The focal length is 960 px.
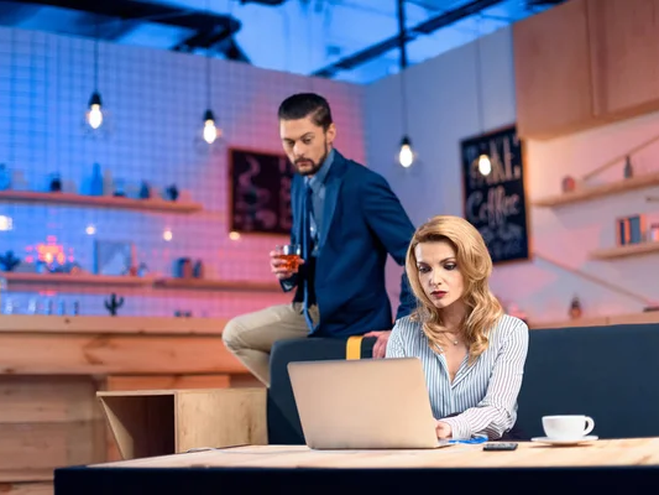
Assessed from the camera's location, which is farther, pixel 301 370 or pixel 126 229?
pixel 126 229

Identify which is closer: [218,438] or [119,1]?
[218,438]

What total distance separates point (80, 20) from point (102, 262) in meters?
2.00

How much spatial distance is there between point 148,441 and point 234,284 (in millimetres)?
4146

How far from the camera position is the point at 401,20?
8.13 m

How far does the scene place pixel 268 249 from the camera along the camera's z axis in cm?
825

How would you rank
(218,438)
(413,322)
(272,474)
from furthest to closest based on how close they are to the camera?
(218,438), (413,322), (272,474)

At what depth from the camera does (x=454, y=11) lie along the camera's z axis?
310 inches

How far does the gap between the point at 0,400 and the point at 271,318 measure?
1.36 metres

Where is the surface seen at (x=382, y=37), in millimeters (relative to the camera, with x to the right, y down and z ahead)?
(465, -1834, 8383)

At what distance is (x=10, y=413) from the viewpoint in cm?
421

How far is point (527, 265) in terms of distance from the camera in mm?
7171

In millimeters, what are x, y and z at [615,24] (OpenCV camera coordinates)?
(1858, -1452, 6255)

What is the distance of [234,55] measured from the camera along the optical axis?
27.6ft

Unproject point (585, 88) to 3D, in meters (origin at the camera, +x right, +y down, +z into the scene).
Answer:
(1.71, -1.06, 6.44)

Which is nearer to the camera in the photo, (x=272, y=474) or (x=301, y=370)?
(x=272, y=474)

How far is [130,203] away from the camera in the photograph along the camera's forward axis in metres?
7.45

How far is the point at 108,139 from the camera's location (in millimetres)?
7533

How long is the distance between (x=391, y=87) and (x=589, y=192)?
2.63m

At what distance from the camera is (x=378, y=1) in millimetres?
8038

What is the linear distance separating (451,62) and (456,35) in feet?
1.44

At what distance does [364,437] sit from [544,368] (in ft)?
3.89

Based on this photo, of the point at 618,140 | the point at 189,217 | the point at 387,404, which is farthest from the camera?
the point at 189,217
